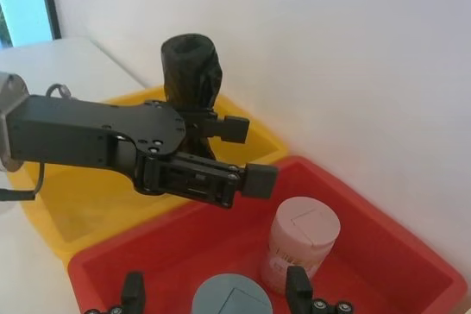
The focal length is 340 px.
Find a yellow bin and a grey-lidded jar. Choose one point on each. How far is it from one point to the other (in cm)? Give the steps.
Yellow bin: at (97, 201), depth ≈ 36.5 cm
Grey-lidded jar: at (230, 313), depth ≈ 20.2 cm
Difference across the image ≈ 14.6 cm
Depth difference = 36.5 − 20.2 = 16.3 cm
Distance = √(difference across the image² + depth difference²) = √(14.6² + 16.3²) = 21.9 cm
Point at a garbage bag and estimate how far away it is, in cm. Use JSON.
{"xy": [192, 71], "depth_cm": 27.0}
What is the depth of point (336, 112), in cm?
30.5
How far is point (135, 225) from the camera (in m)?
0.259
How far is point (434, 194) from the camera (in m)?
0.265
